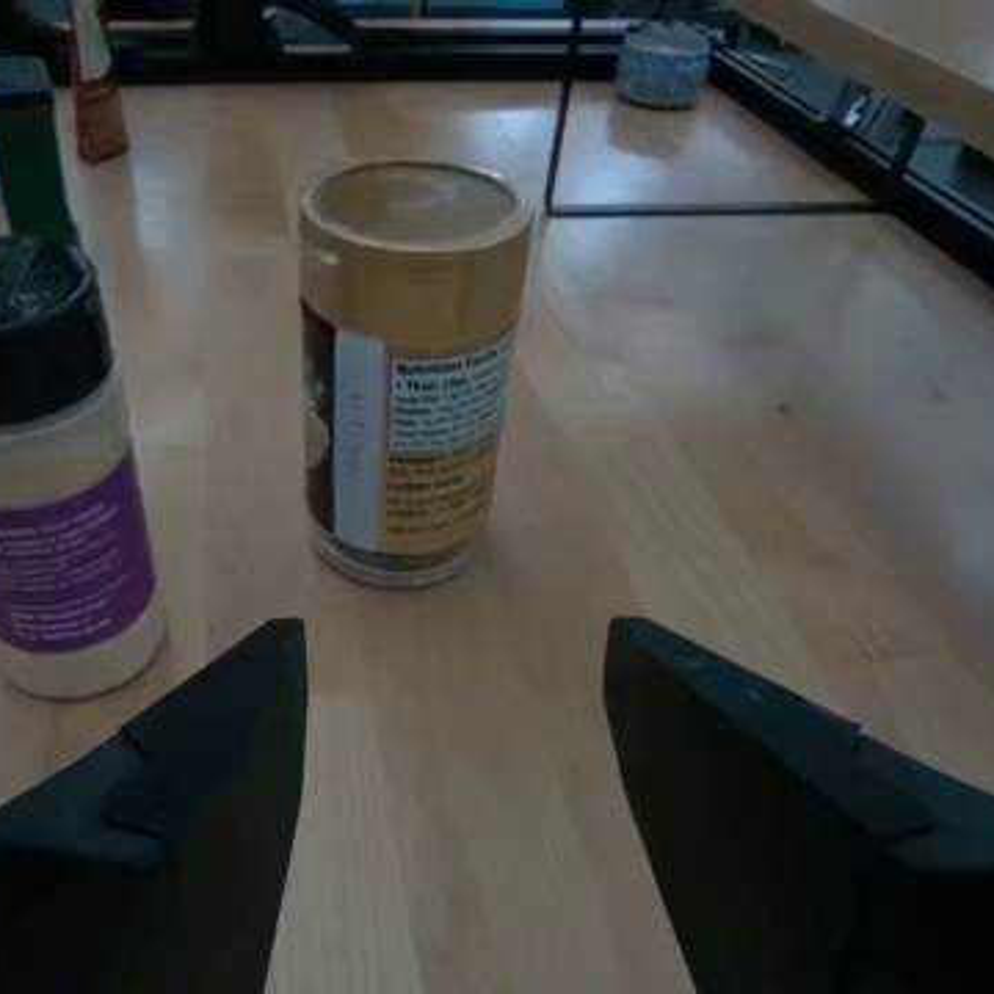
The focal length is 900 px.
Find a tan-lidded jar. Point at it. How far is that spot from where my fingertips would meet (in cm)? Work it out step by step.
Where the fingertips would meet: at (459, 649), depth: about 10.9 cm
Tan-lidded jar: at (415, 225), depth: about 22.5 cm
Forward = object depth - fingertip depth = 22.5 - 10.9 = 11.6 cm
Right of the fingertips: about 0.0 cm
Down from the fingertips: about -8.7 cm
Distance = sqrt(forward^2 + right^2 + down^2) = sqrt(11.6^2 + 0.0^2 + (-8.7)^2) = 14.5 cm
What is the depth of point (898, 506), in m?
0.314
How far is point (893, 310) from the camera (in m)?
0.423
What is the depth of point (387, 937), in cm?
19.6
